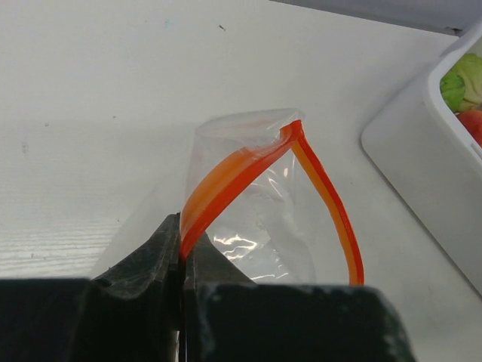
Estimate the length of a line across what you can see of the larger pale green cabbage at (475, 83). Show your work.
Real size ≈ 8.0 cm
Opposite edges: (471, 53), (479, 103)
Size in pixels = √((479 - 471)² + (103 - 53)²) = 51 px
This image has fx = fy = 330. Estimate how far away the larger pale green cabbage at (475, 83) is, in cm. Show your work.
Depth = focal length · real size / size in pixels = 330 · 8.0 / 51 = 51.8 cm
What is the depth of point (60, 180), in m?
0.353
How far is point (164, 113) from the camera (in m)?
0.417
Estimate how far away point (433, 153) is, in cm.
40.6
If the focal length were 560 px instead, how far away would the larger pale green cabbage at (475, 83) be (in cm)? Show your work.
Depth = focal length · real size / size in pixels = 560 · 8.0 / 51 = 87.8 cm
